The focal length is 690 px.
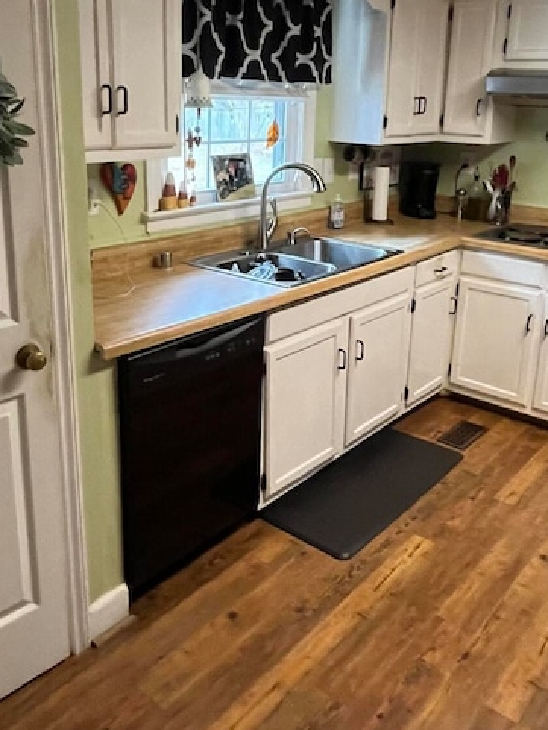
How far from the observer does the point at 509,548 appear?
2667 millimetres

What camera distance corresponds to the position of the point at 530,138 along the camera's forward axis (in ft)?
12.1

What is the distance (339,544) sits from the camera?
8.68 ft

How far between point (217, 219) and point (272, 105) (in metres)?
0.68

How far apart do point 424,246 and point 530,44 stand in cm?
118

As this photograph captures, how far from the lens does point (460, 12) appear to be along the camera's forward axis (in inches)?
135

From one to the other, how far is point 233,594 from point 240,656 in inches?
10.0

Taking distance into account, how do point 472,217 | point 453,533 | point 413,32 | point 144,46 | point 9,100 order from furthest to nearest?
point 472,217
point 413,32
point 453,533
point 144,46
point 9,100

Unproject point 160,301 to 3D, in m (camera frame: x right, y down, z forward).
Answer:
(-0.38, -0.22, 2.30)

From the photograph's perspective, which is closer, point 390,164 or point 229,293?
point 229,293

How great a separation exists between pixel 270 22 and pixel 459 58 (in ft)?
4.04

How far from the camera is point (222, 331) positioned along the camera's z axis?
2.24m

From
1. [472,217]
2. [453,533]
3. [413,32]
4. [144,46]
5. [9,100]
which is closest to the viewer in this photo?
[9,100]

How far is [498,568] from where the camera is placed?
256 centimetres

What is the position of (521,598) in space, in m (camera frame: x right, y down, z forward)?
(0.82, 0.76, 2.43)

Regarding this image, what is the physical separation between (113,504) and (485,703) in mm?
1180

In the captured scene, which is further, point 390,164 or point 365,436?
point 390,164

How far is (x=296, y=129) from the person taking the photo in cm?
329

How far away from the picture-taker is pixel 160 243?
272 centimetres

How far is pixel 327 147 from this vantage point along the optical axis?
344cm

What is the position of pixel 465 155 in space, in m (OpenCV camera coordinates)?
(1.12, -1.23, 3.94)

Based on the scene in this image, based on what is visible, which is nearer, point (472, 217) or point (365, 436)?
point (365, 436)

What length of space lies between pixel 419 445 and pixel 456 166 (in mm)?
1726
